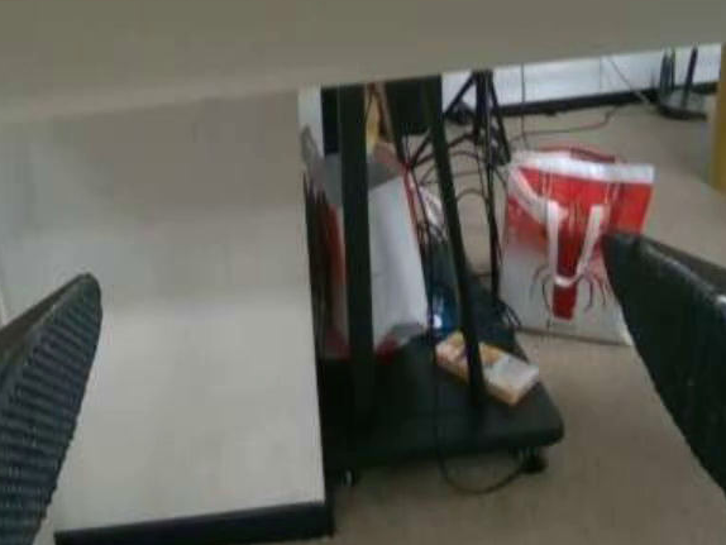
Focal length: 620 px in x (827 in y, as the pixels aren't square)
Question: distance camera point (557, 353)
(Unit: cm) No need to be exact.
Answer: Its depth is about 144 cm.

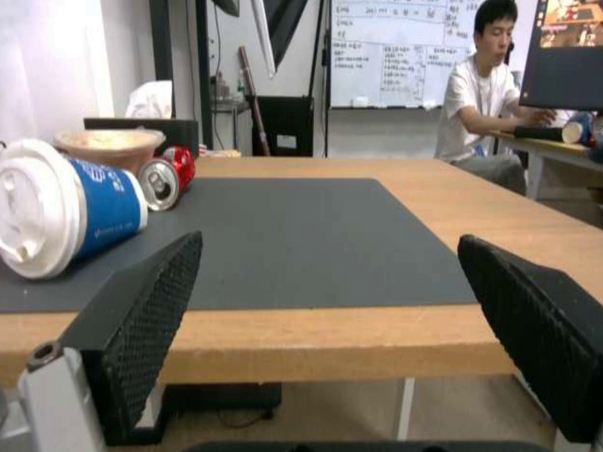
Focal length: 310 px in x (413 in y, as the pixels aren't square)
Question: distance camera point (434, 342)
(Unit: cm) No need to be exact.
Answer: Its depth is about 21 cm.

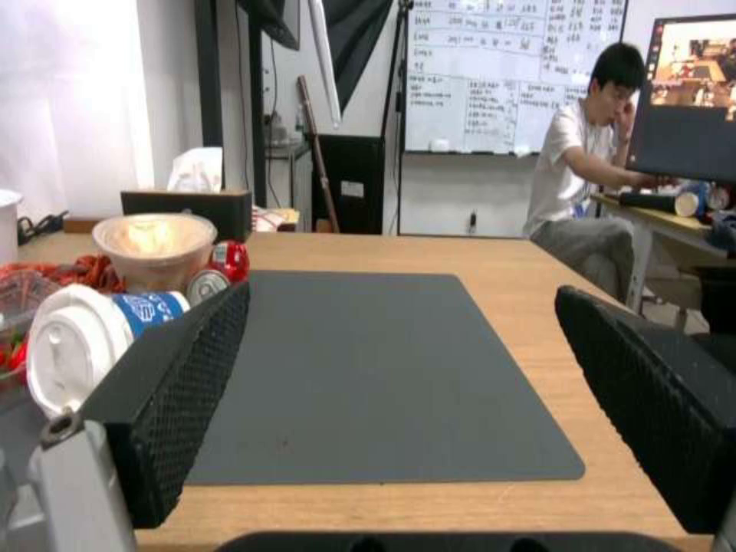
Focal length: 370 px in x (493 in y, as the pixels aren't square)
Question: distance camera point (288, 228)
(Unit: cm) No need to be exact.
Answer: Its depth is about 134 cm.

